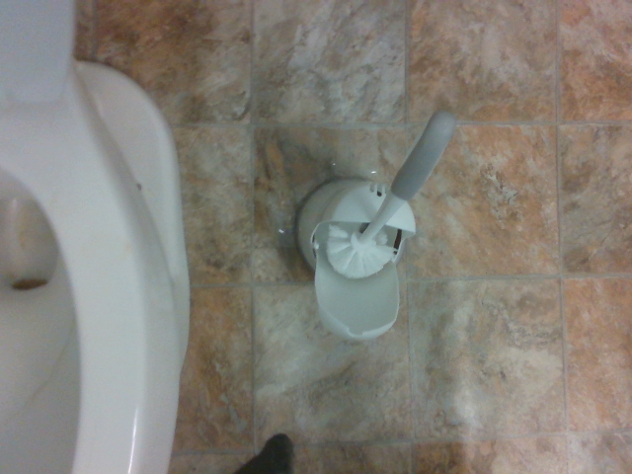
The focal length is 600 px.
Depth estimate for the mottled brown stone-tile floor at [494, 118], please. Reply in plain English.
The z-distance from the camera to the mottled brown stone-tile floor at [494, 118] is 78 cm.
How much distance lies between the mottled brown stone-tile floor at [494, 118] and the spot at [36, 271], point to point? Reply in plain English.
The direct distance between the mottled brown stone-tile floor at [494, 118] and the spot at [36, 271] works out to 58 cm.
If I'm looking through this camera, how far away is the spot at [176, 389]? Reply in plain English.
In this image, the depth of the spot at [176, 389] is roughly 42 cm.
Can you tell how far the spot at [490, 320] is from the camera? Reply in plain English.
The camera sees the spot at [490, 320] at a depth of 77 cm.
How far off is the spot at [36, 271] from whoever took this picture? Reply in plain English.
From the lens, the spot at [36, 271] is about 63 cm away.
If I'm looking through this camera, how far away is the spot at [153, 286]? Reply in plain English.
From the look of it, the spot at [153, 286] is 39 cm from the camera.
